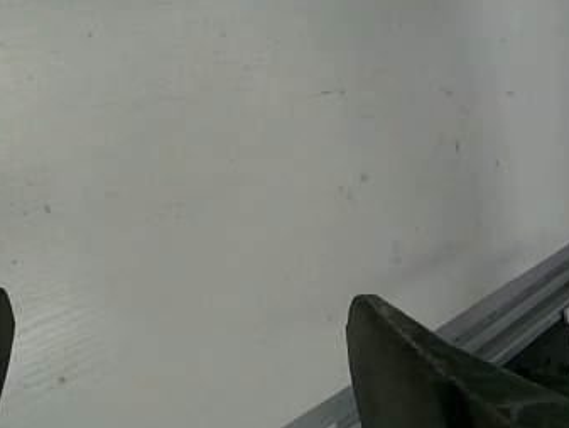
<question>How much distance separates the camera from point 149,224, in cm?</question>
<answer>27.6</answer>
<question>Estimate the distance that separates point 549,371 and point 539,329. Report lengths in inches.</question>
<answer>1.2</answer>
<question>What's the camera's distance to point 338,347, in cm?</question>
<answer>36.0</answer>
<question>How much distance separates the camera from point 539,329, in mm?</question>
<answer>522</answer>
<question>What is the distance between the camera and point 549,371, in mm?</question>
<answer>516</answer>
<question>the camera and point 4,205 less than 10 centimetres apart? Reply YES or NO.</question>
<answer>NO</answer>
